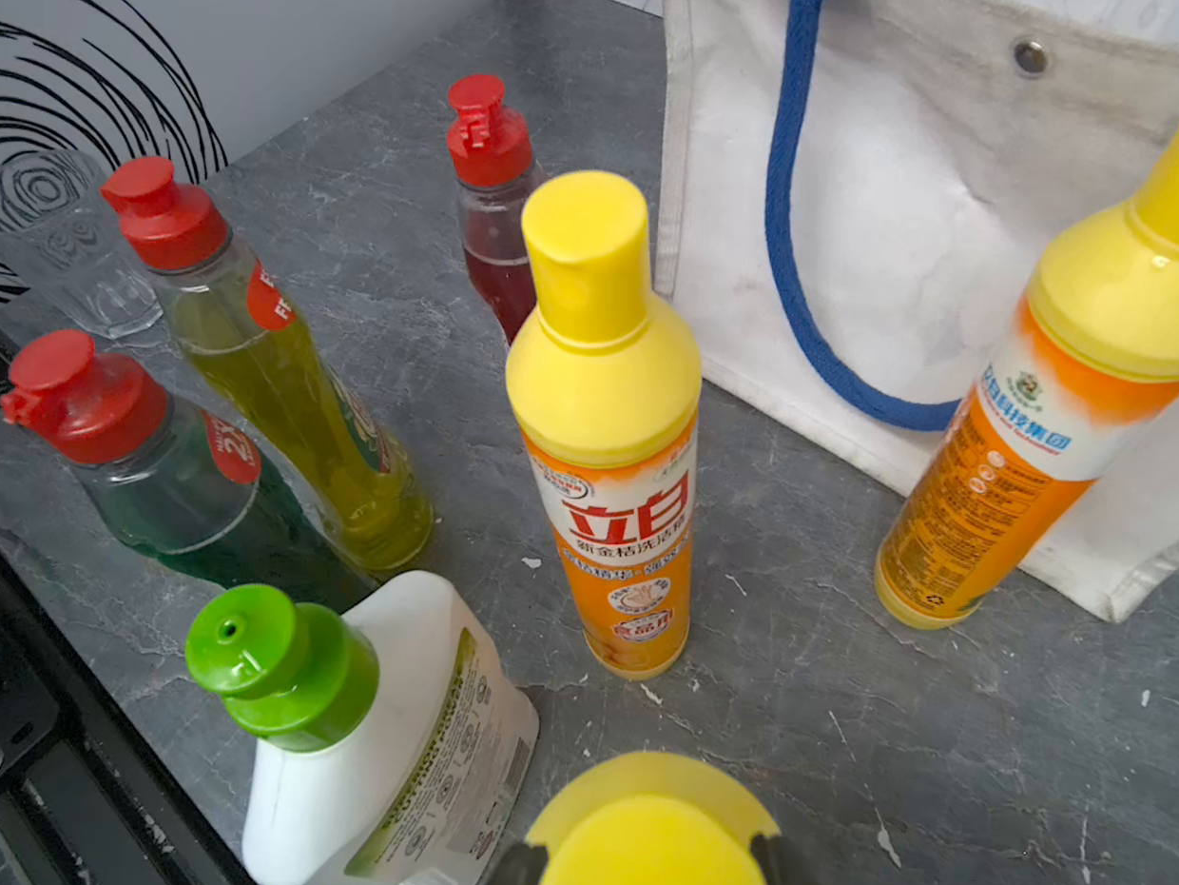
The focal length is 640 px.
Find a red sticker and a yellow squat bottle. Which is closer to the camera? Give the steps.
Red sticker: pixel (231, 447), depth ≈ 21.2 cm
Yellow squat bottle: pixel (1131, 312), depth ≈ 16.7 cm
Comparison: 16.7 < 21.2
Closer to the camera: yellow squat bottle
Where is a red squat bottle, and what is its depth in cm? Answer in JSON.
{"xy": [491, 146], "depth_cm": 22.9}
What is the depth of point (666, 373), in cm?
16.2
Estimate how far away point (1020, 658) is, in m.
0.328
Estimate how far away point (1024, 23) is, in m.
0.195
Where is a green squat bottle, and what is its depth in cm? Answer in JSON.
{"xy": [238, 324], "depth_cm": 24.0}
